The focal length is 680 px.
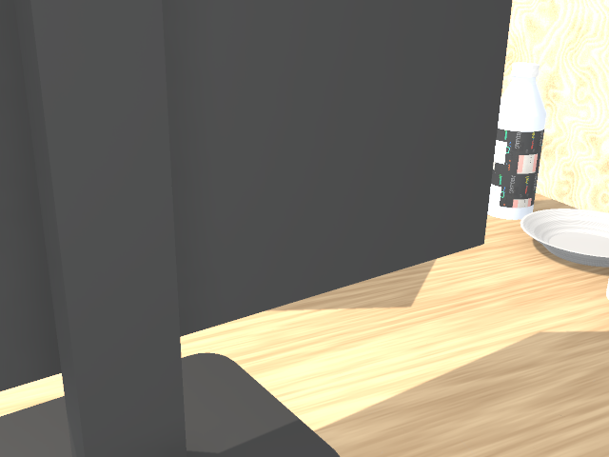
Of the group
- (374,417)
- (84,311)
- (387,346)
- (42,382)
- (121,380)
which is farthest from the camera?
(387,346)

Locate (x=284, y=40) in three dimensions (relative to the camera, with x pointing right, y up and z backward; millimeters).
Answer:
(-11, 102, -370)

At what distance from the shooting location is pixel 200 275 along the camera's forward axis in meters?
0.383

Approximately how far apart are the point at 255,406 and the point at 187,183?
0.545 ft

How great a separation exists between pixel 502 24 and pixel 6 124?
327mm

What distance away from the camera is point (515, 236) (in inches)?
30.33

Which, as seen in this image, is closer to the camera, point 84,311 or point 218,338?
point 84,311

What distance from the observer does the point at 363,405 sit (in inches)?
18.35

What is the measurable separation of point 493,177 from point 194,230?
536 mm

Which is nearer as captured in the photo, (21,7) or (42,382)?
(21,7)

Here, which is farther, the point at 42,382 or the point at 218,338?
the point at 218,338

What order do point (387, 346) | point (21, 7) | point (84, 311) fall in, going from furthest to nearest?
point (387, 346)
point (84, 311)
point (21, 7)

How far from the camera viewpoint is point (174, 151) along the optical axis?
1.153 ft

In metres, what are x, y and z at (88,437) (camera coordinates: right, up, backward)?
(-0.108, -0.104, -0.341)

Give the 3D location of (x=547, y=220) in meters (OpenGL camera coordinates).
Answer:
(0.276, 0.009, -0.778)

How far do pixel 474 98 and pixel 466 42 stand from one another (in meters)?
0.040

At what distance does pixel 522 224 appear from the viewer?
0.744m

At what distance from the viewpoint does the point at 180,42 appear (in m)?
0.336

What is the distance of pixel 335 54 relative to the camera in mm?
392

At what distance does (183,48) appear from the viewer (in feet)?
1.107

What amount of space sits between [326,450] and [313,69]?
0.222m

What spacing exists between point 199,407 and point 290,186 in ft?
0.521

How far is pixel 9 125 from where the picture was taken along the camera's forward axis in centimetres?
30.1
